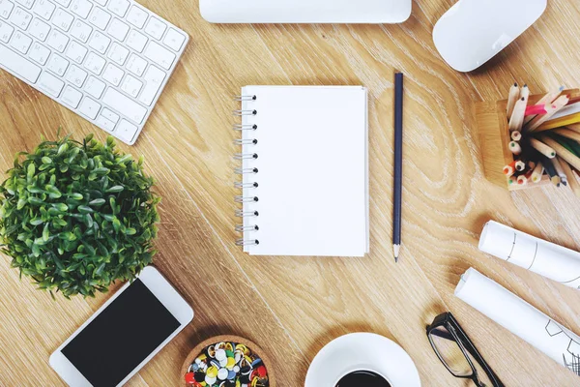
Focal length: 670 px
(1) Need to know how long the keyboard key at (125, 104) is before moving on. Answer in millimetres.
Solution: 43 mm.
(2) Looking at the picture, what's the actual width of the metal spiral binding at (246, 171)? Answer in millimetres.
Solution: 20 mm.
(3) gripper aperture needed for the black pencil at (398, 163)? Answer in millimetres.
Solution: 7 mm.
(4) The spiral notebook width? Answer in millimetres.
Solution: 121 mm.
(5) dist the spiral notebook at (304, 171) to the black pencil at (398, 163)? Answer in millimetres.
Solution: 89 mm.
